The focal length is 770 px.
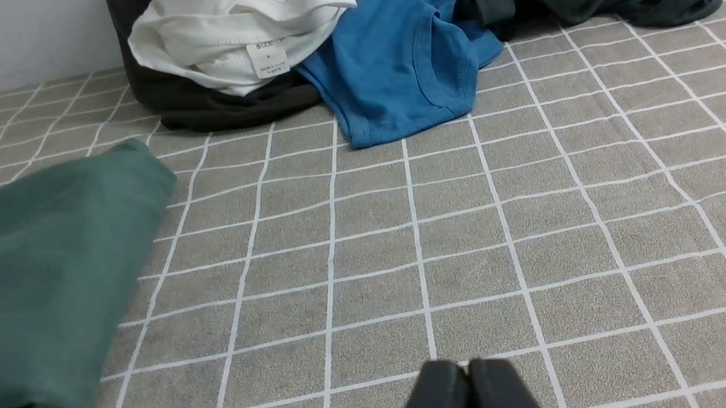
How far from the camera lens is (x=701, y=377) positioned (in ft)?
1.007

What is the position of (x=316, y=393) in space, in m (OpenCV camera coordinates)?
(-0.021, 0.085, 0.350)

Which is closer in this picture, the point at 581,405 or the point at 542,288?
the point at 581,405

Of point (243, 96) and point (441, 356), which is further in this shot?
point (243, 96)

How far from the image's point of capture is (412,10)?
1.965ft

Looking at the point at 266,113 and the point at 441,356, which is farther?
the point at 266,113

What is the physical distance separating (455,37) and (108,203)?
268 mm

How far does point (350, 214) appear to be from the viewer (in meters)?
0.468

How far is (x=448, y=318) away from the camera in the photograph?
372mm

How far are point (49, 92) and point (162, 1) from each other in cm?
20.4

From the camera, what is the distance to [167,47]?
60.5 centimetres

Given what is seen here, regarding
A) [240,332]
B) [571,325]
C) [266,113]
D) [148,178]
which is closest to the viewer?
[571,325]

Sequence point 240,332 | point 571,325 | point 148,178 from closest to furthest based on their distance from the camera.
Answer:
point 571,325, point 240,332, point 148,178

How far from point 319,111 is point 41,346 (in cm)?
29.5

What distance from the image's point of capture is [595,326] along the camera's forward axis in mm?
344

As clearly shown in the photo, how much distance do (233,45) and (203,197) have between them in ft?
0.423

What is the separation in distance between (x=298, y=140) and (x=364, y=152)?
61 mm

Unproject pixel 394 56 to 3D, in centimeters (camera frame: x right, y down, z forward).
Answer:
(2.4, -11.1, 58.4)

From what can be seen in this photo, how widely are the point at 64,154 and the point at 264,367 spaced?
0.337m

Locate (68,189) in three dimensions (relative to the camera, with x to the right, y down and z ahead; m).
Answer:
(-0.166, -0.008, 0.461)

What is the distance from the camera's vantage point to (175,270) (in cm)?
45.9

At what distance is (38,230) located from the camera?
17.10 inches

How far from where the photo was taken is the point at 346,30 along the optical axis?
1.963 ft
